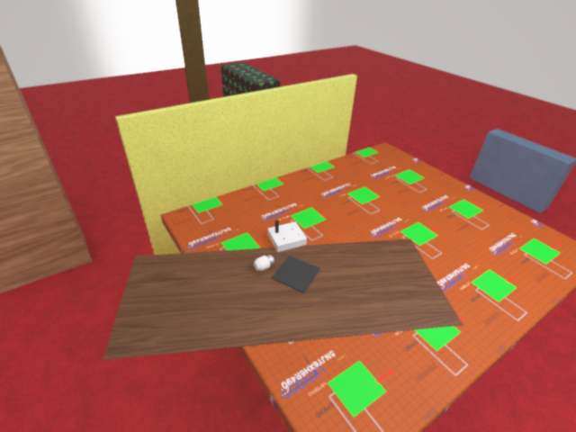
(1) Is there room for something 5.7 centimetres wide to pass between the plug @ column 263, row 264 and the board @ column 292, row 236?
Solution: No
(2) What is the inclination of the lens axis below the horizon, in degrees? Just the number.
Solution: 38
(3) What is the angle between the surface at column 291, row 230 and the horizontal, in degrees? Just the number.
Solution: 0
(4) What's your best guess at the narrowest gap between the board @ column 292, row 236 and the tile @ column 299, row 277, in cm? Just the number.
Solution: 2.0
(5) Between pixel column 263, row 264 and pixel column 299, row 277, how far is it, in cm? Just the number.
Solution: 7.3
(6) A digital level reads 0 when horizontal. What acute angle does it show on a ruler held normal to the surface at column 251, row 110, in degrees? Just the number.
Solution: 0
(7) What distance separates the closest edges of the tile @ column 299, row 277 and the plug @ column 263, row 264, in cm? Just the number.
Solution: 1.4
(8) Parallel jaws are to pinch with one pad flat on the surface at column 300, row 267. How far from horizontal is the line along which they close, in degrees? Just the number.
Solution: 90
